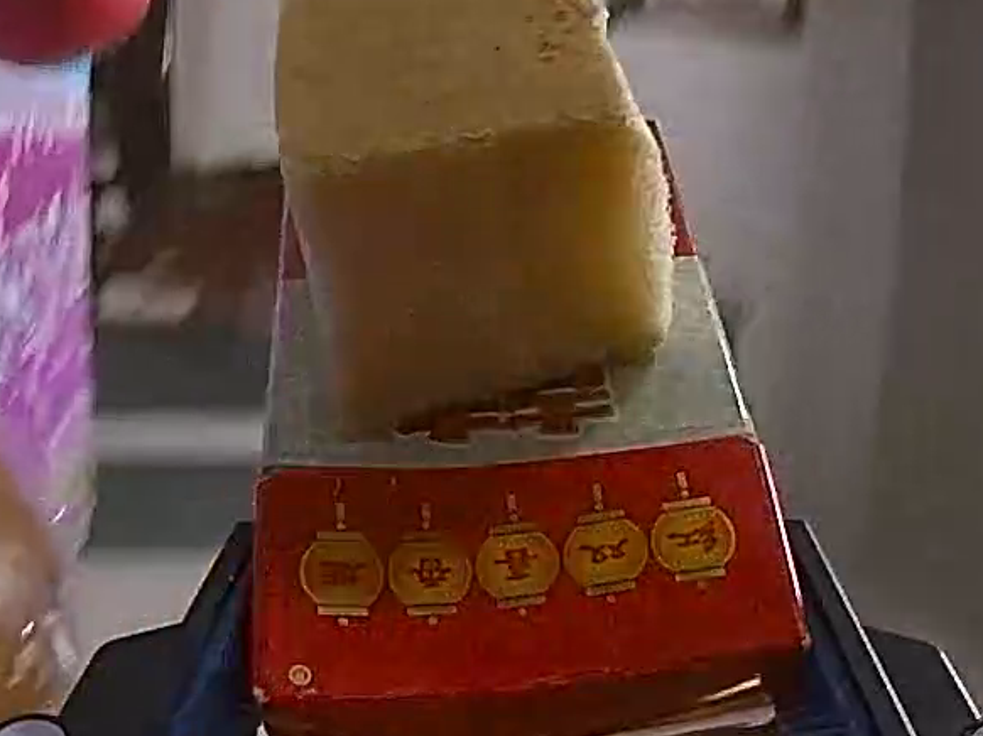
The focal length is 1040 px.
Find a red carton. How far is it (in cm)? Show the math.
Position in the image: (554, 562)
Edges: (258, 498), (765, 464)
Size in pixels = √((765 - 258)² + (498 - 464)²) = 508 px
Physical size ≈ 5.3 cm
Distance from the camera = focal length × physical size / size in pixels = 1040 × 5.3 / 508 = 10.9 cm
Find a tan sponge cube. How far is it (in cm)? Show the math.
Position in the image: (480, 205)
Edges: (294, 221), (652, 138)
Size in pixels = √((652 - 294)² + (221 - 138)²) = 367 px
Physical size ≈ 3.6 cm
Distance from the camera = focal length × physical size / size in pixels = 1040 × 3.6 / 367 = 10.2 cm
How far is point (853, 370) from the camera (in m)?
3.542
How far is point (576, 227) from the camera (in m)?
0.104
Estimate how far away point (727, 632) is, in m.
0.095
